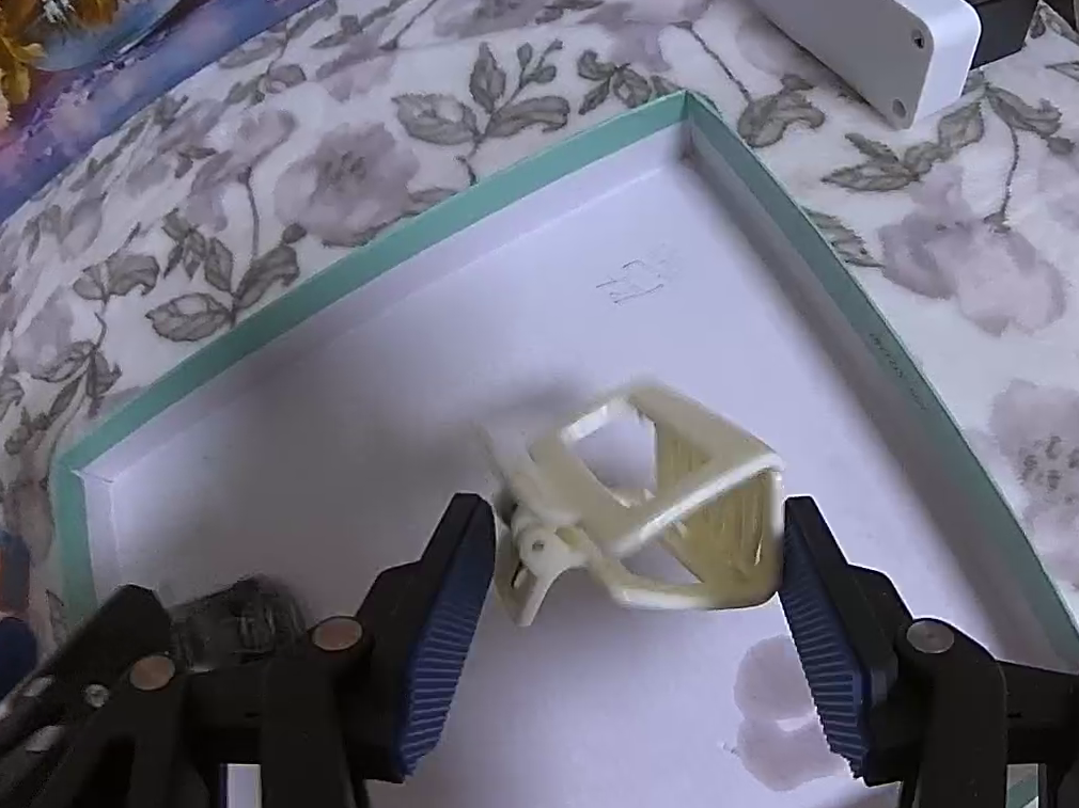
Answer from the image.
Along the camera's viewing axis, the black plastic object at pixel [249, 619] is 16 centimetres out.
